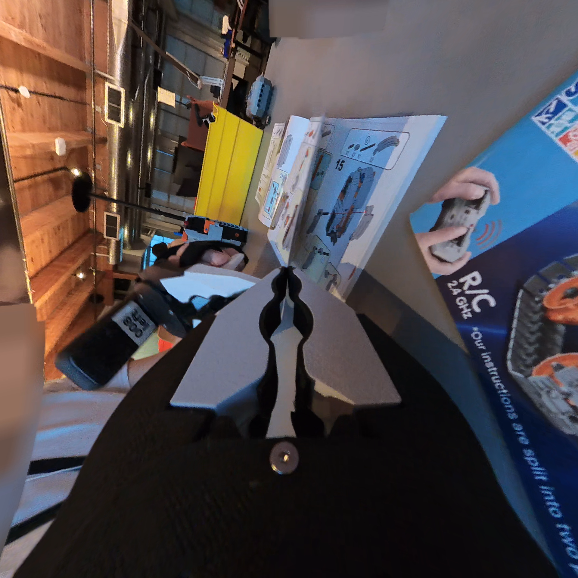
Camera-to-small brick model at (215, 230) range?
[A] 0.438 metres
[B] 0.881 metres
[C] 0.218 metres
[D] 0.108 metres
[A] 0.438 metres
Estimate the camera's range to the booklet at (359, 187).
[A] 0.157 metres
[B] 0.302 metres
[A] 0.157 metres
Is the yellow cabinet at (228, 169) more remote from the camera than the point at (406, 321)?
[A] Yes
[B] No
[A] Yes
